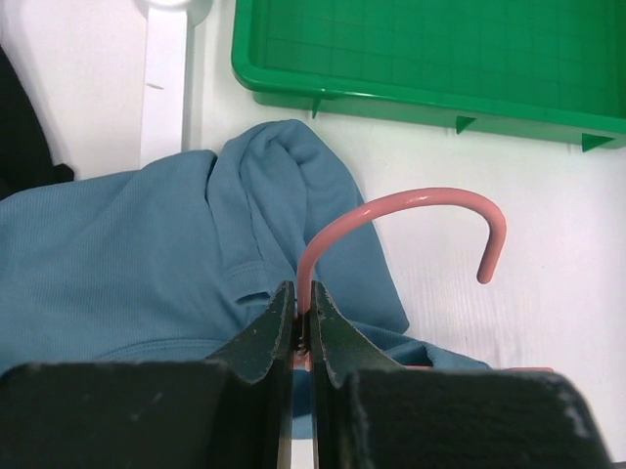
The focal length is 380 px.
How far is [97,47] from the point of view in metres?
0.29

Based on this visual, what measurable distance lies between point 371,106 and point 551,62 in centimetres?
21.1

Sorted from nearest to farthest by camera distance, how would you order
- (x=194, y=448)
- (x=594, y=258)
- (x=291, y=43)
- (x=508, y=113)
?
(x=194, y=448) → (x=508, y=113) → (x=291, y=43) → (x=594, y=258)

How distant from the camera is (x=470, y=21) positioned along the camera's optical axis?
35.0 cm

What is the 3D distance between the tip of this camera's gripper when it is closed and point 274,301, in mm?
30

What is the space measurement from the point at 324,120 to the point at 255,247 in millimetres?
127

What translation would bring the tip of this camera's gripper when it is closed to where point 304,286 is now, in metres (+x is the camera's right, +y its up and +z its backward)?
(0.001, 0.004, 0.019)

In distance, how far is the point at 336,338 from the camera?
0.09 meters

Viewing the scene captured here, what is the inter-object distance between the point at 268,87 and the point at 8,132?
18.0 cm

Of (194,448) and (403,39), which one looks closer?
(194,448)

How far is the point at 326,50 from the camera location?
324 millimetres

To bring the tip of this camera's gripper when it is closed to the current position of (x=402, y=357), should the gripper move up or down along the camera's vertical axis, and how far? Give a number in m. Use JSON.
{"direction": "down", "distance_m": 0.059}

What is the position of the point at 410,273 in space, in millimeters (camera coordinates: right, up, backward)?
(80, -29, -314)

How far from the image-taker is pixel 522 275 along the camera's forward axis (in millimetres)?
330

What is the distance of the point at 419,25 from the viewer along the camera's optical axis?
34.1 cm

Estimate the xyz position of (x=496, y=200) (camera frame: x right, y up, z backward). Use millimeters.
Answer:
(160, 32, -333)

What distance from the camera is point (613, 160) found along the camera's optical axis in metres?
0.36

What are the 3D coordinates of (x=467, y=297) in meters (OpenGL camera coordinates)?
(0.129, -0.050, -0.319)

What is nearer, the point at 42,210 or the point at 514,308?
the point at 42,210

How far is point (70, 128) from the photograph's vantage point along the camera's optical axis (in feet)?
0.93

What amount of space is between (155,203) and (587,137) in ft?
1.15

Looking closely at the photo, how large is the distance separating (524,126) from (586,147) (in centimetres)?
9.1

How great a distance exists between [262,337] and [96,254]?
0.20 metres

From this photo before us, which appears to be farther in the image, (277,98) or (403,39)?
(403,39)

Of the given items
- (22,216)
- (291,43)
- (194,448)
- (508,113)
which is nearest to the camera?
(194,448)

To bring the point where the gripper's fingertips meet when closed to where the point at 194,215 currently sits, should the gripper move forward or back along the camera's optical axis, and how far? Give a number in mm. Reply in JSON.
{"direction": "forward", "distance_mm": 94}

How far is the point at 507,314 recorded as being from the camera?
0.32 m
